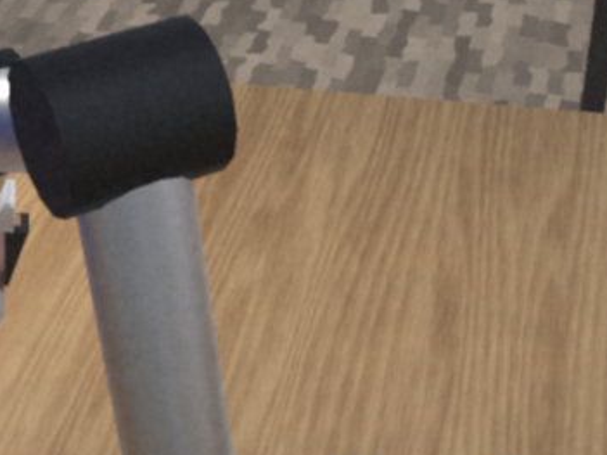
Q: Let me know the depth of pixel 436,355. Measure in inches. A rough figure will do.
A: Roughly 57 inches.
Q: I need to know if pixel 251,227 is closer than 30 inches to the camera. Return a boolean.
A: False
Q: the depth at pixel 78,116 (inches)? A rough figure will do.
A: Roughly 28 inches.
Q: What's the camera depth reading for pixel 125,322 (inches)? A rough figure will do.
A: Roughly 31 inches.
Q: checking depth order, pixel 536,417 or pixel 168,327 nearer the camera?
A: Pixel 168,327.
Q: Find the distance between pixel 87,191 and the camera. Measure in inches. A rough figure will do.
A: Roughly 29 inches.
